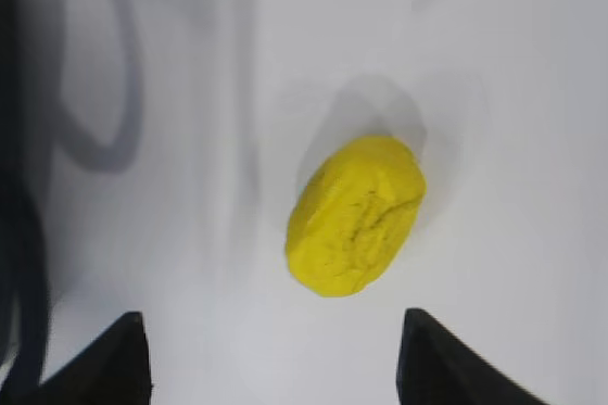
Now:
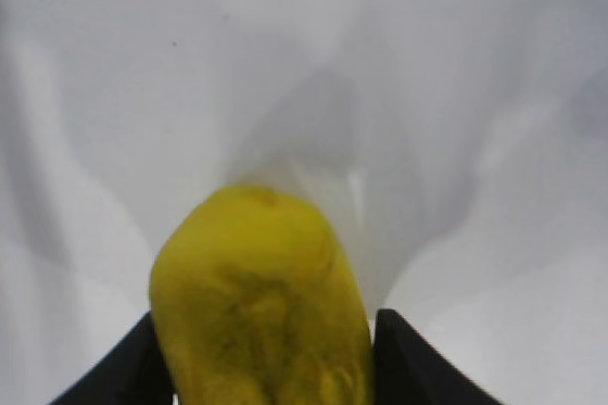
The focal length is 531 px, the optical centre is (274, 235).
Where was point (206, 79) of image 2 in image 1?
[375, 86]
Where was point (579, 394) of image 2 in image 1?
[560, 305]
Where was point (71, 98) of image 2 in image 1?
[300, 86]
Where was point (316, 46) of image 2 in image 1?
[439, 77]
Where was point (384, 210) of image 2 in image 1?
[460, 172]
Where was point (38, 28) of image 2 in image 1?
[294, 49]
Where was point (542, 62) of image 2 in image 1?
[560, 102]
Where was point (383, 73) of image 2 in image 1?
[473, 96]
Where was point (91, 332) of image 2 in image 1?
[274, 221]
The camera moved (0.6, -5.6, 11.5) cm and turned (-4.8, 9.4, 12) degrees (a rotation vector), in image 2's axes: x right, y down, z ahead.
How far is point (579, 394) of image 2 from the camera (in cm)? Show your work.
Match in image 1: (560, 305)
Lens distortion: small
With the camera's turn undone = (560, 305) rotated by (4.8, -9.4, -12) degrees = (459, 209)
Disparity in y = 209 - 394 = -185 px
Pixels from centre = 209 - 235 = -26 px
Depth = (focal length * move down - pixels from centre * move ahead) / disparity = (531 * (-5.6) - (-26) * 11.5) / (-185) = (-2973.6 - (-299)) / (-185) = -2674.6 / (-185) = 14.5 cm
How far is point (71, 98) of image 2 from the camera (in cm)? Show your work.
Match in image 1: (300, 86)
Lens distortion: small
With the camera's turn undone = (300, 86) rotated by (4.8, -9.4, -12) degrees = (175, 42)
Disparity in x = 175 - 71 = 104 px
Pixels from centre = 175 - 274 = -99 px
Depth = (focal length * move right - pixels from centre * move ahead) / disparity = (531 * 0.6 - (-99) * 11.5) / 104 = (318.6 - (-1138.5)) / 104 = 1457.1 / 104 = 14.0 cm
